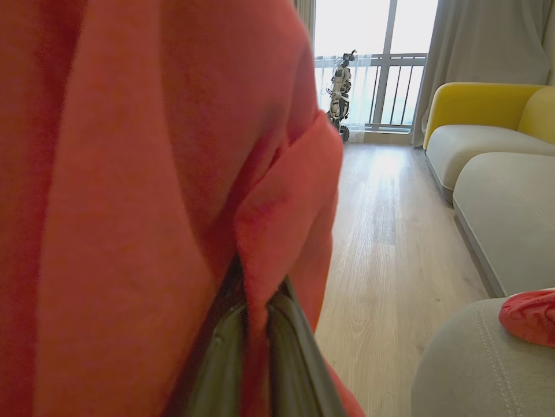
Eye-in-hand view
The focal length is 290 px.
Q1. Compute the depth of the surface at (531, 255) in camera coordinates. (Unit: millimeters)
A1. 740

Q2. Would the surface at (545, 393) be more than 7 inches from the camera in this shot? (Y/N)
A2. Y

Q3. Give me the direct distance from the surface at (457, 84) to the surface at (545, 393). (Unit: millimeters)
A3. 2733

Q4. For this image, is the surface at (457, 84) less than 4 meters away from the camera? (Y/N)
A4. Y

